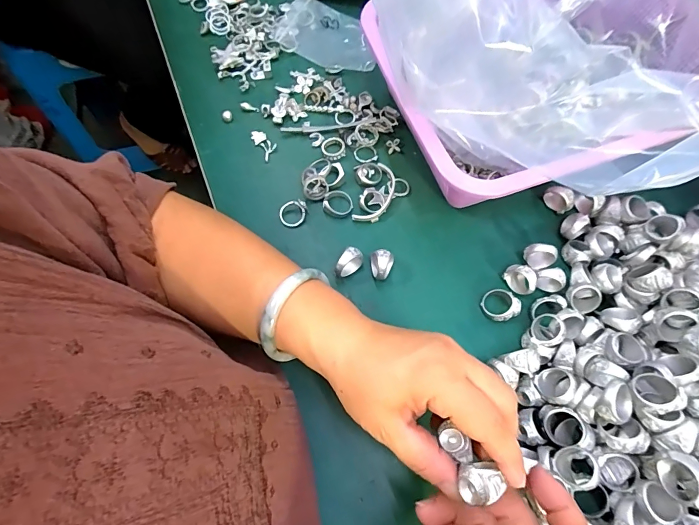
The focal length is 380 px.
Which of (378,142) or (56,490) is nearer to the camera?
(56,490)

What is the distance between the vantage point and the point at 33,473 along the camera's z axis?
0.14 m

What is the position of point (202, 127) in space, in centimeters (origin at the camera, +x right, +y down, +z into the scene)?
(-14.6, -13.4, 38.1)

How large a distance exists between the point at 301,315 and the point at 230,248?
7.7 centimetres

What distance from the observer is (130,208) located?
0.820 feet

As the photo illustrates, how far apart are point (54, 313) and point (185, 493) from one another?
9.7 cm

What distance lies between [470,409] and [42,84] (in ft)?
3.54

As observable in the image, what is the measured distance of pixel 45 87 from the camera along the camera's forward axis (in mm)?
843

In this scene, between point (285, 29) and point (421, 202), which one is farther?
point (285, 29)

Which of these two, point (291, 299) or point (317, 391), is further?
point (317, 391)

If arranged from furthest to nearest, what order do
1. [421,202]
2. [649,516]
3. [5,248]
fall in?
[421,202] > [649,516] > [5,248]

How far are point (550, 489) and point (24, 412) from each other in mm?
245

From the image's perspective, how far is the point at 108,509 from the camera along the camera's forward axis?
0.15 metres

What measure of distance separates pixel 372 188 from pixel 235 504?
0.858 ft

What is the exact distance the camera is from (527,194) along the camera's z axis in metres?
0.36

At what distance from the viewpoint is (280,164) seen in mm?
373

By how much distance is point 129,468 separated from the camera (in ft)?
0.51

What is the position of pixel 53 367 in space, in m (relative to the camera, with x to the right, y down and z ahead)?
(-0.119, 0.042, 0.153)

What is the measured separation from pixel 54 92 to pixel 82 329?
37.62 inches

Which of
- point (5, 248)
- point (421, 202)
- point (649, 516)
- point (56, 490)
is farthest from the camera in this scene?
point (421, 202)

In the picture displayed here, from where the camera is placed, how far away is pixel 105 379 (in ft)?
0.54

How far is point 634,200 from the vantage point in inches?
13.21

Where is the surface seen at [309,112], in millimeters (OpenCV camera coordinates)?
(-41, -153, 391)
